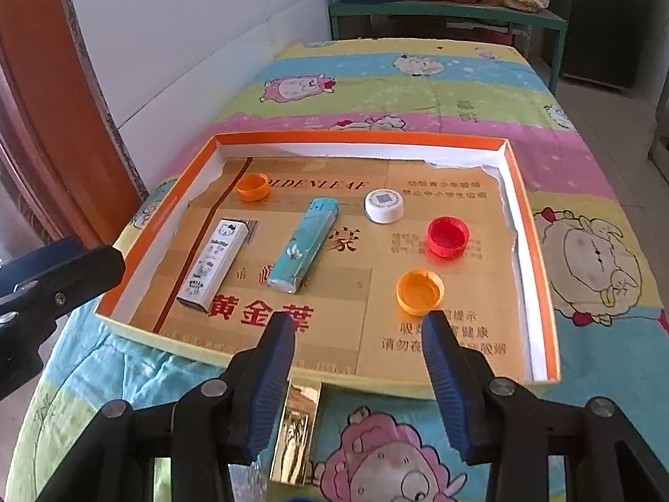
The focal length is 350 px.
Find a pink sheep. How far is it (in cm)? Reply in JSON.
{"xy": [296, 87], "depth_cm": 50.0}
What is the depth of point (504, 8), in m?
0.946
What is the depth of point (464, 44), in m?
0.633
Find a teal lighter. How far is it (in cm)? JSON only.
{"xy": [286, 274], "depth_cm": 23.1}
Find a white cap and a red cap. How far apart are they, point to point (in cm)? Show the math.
White cap: at (385, 203), depth ≈ 26.9 cm
Red cap: at (448, 233), depth ≈ 25.5 cm
Offset across the image ≈ 5.2 cm
Depth offset = 26.9 - 25.5 = 1.4 cm
Total distance = √(offset across the image² + depth offset²) = √(5.2² + 1.4²) = 5.4 cm
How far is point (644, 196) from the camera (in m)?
1.033
